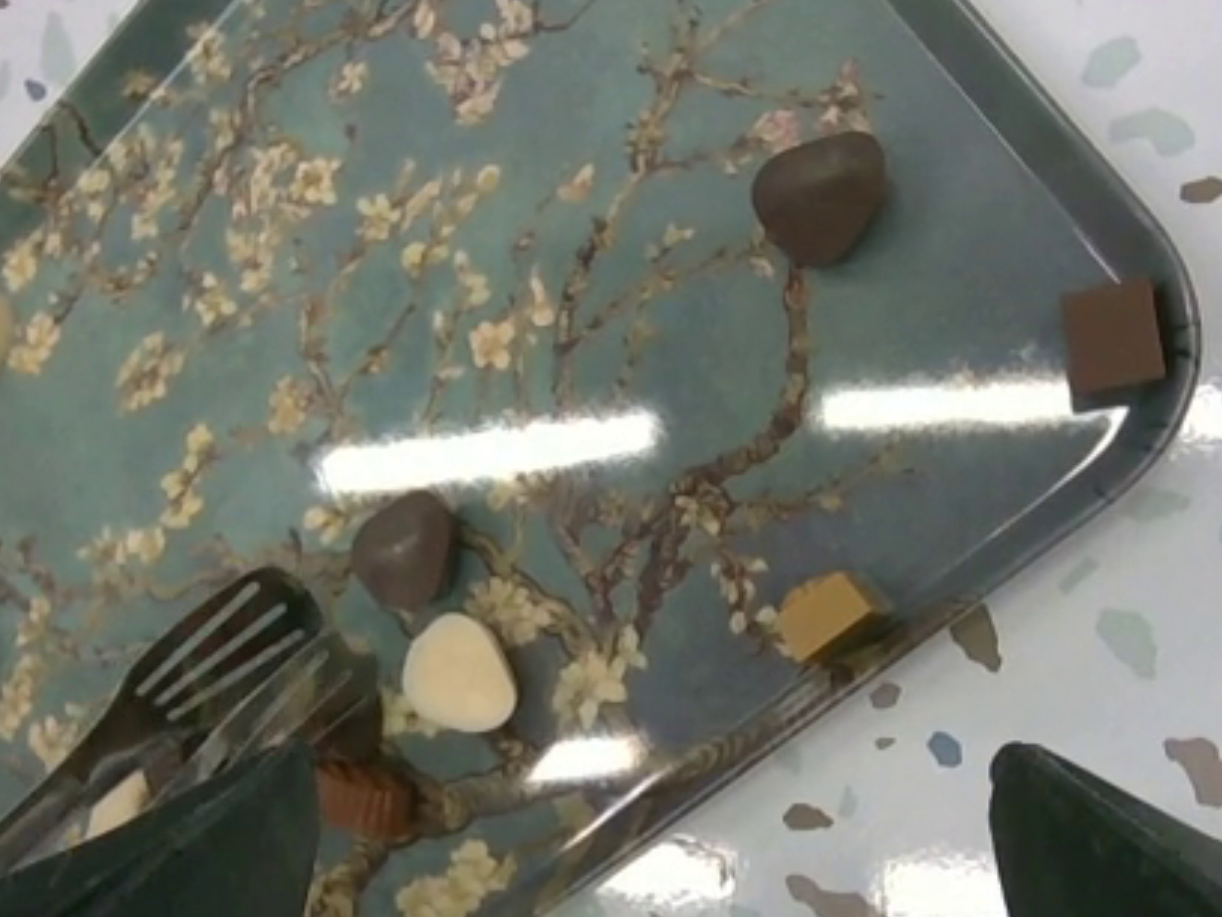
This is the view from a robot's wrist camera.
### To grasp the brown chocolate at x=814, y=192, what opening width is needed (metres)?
About 0.031 m.

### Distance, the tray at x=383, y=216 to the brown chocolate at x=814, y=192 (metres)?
Roughly 0.141 m in a straight line.

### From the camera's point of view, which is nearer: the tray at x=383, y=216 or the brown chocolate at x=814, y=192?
The closer one is the brown chocolate.

